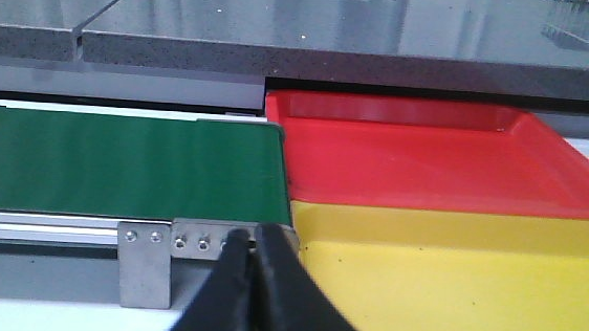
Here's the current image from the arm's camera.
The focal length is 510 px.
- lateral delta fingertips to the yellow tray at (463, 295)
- Right by 15.0cm
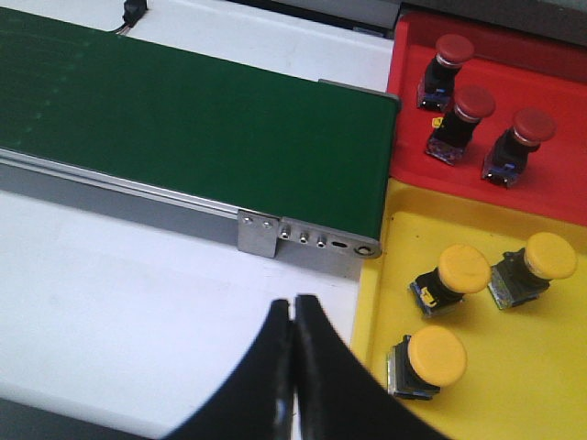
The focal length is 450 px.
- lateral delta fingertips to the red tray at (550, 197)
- Right by 25.6cm
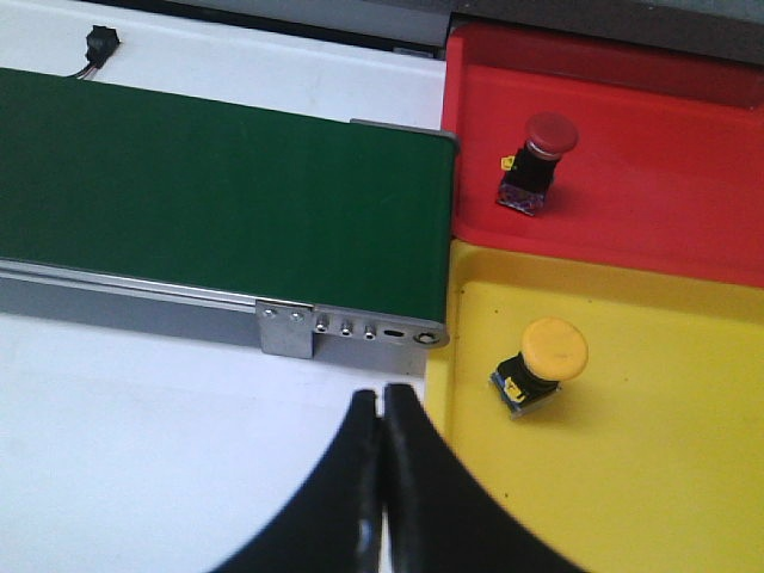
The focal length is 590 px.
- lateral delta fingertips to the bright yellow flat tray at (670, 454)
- Right by 18.2cm
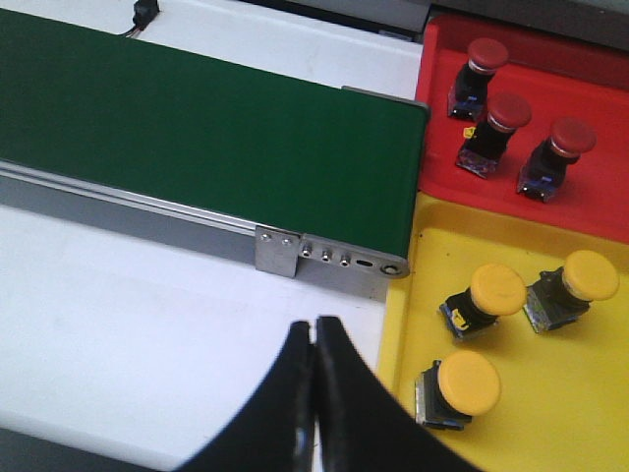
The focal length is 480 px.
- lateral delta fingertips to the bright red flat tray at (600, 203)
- Right by 27.0cm
